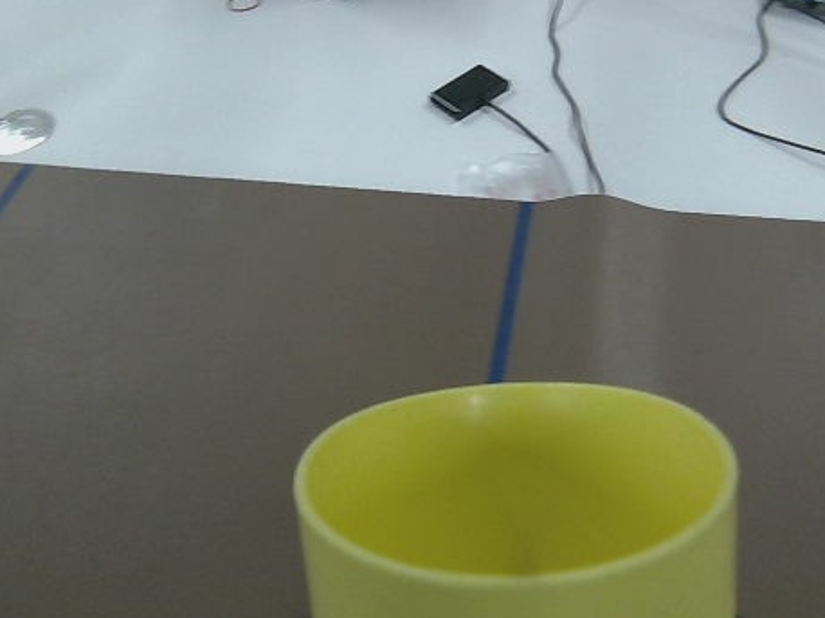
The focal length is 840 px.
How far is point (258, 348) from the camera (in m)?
0.488
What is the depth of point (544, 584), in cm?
11.3
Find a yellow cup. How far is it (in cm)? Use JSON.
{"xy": [508, 503], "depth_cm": 14.9}
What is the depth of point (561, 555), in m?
0.149
